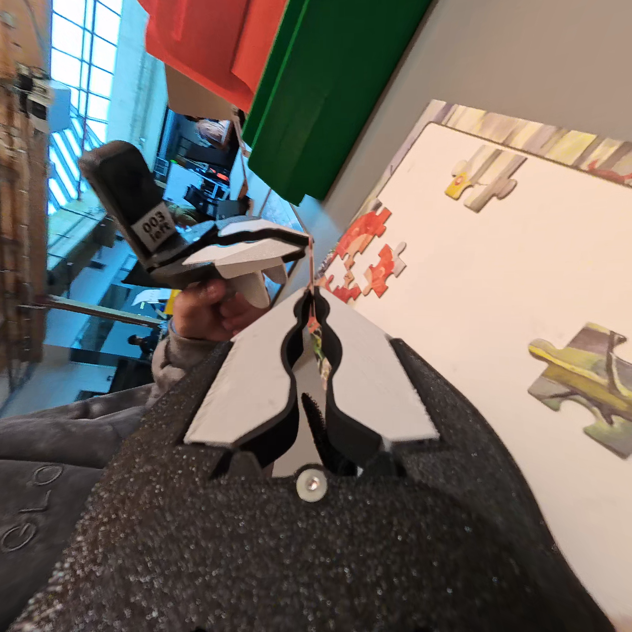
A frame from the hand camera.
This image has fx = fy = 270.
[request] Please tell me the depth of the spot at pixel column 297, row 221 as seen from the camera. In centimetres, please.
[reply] 39.4 cm
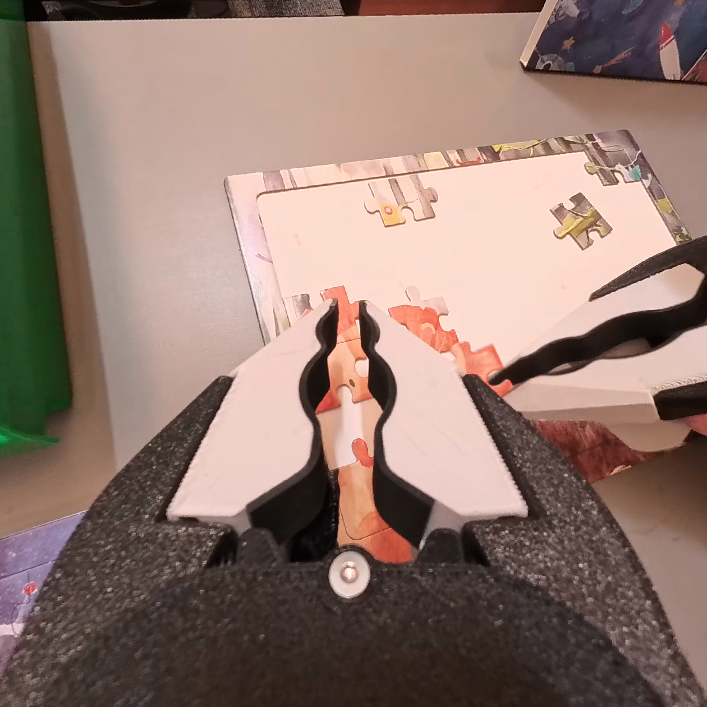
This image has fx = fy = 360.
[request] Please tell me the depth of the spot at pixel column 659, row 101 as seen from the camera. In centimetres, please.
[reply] 28.6 cm
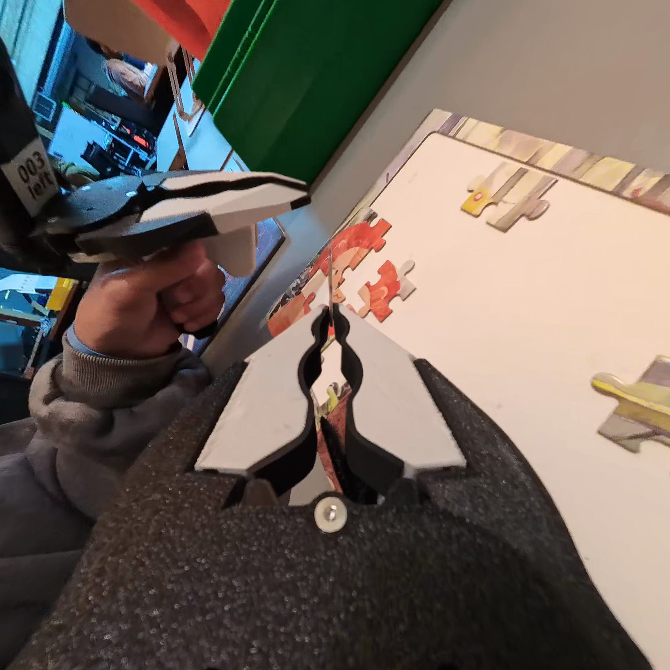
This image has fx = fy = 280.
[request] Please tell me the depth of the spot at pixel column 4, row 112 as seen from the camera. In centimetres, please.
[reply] 14.0 cm
